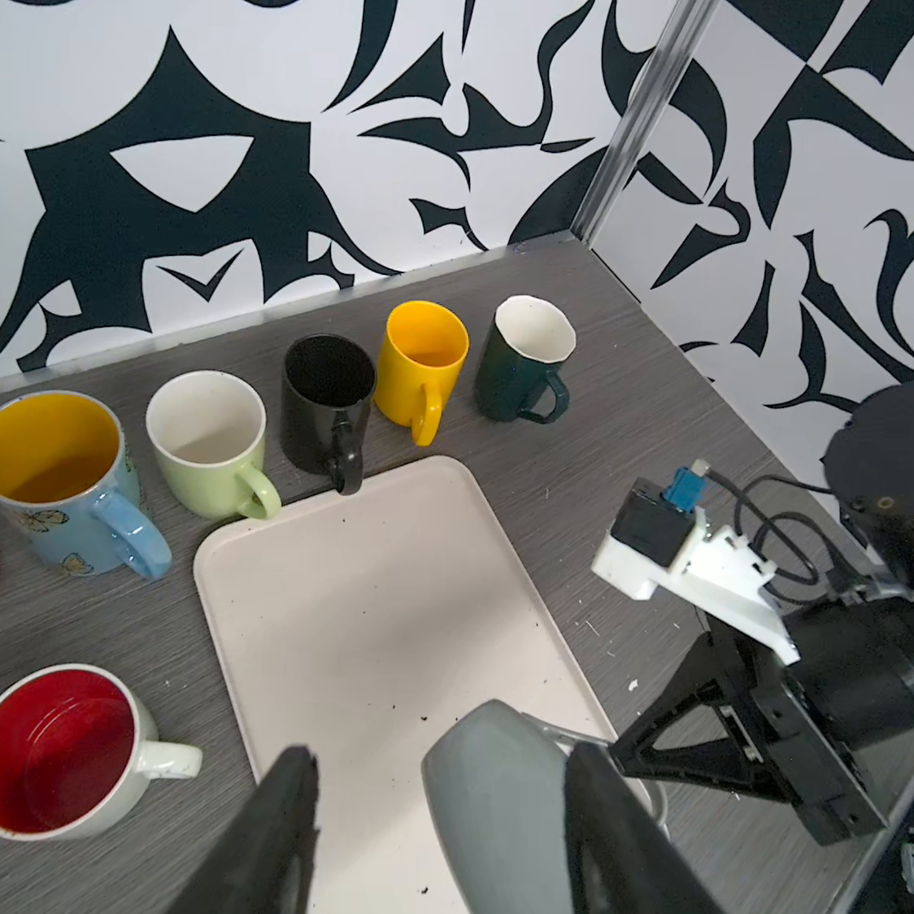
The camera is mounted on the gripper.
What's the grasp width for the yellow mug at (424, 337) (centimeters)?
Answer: 7.4 centimeters
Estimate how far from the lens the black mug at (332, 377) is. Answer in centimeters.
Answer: 51.1 centimeters
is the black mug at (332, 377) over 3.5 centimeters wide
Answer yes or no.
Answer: Yes
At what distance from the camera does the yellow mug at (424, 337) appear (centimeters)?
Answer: 55.6 centimeters
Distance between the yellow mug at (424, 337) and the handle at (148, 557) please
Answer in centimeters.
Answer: 31.8 centimeters
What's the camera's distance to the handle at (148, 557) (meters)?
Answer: 0.370 meters
